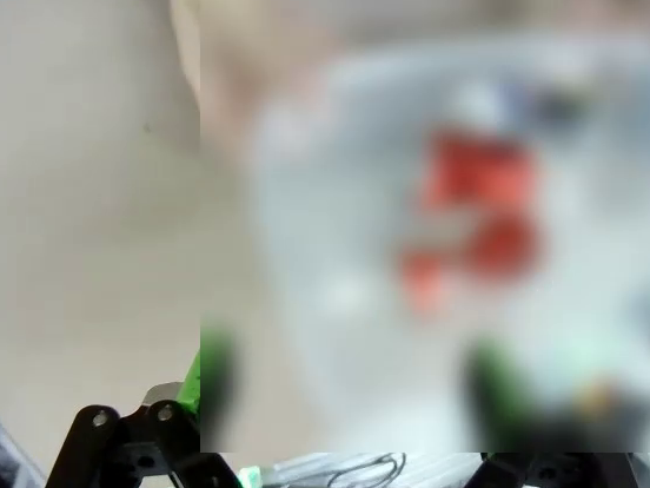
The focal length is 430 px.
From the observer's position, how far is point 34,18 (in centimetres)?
27.2

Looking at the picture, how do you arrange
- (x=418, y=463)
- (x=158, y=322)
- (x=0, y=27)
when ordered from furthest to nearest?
(x=418, y=463) > (x=158, y=322) > (x=0, y=27)

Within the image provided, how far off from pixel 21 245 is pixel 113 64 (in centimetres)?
19.1

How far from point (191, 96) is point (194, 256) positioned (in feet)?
0.482

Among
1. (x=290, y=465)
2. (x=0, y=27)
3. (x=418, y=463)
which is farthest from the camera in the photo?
(x=418, y=463)

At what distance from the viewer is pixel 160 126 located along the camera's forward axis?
0.340 m

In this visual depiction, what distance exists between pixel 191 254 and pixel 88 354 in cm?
16.2

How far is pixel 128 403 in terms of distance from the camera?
423 millimetres

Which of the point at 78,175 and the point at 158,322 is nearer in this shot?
the point at 78,175

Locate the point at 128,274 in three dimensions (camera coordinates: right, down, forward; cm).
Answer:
(-18.6, 2.9, 37.6)

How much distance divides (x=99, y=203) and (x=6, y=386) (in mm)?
260

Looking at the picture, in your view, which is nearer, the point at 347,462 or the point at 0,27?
the point at 0,27

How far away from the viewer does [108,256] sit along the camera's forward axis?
14.39 inches

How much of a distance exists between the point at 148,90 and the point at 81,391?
12.92 inches

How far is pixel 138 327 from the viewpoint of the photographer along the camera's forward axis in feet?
1.300

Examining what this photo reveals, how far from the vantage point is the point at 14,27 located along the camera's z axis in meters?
0.269

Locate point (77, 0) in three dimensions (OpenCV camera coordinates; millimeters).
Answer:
(-213, -208, 279)

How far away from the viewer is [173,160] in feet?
1.161

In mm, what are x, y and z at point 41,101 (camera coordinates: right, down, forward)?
(-248, -123, 301)

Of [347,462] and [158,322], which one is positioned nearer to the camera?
[158,322]

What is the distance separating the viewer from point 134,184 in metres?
0.351

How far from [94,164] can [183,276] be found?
0.440 ft

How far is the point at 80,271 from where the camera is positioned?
36.2cm
